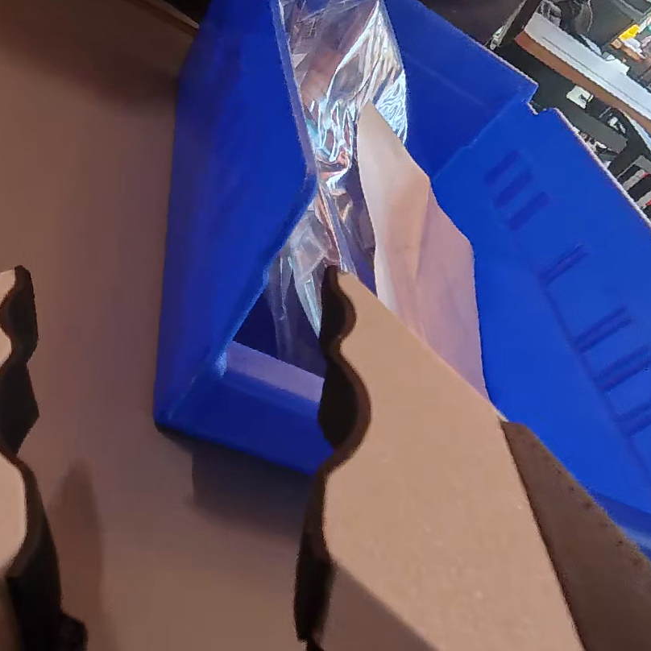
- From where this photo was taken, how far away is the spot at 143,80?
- I'd estimate 36.0 cm.
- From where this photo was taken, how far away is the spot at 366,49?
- I'd estimate 31.3 cm.
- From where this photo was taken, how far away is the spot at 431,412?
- I'd estimate 9.8 cm.
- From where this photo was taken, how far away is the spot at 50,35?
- I'd estimate 32.6 cm.
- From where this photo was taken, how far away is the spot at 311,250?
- I'd estimate 19.7 cm.
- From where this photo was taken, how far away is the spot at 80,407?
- I'd estimate 19.1 cm.
